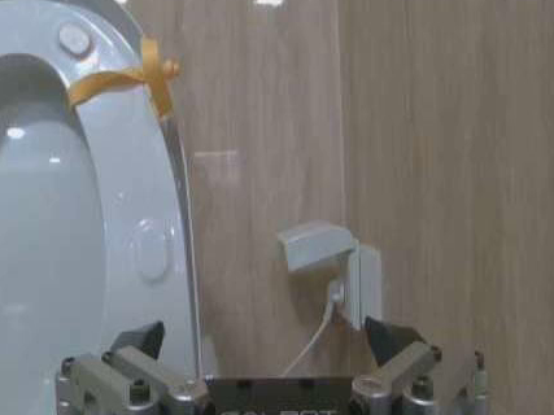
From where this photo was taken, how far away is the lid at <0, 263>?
The z-distance from the camera to the lid at <0, 263> is 42.6 cm.
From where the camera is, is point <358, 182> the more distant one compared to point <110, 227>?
yes
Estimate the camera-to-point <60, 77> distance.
In this image, the depth of point <60, 77> is roughly 42.8 cm.
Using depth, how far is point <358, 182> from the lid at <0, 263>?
The 3D distance between point <358, 182> and the lid at <0, 263> comes to 54.2 cm.
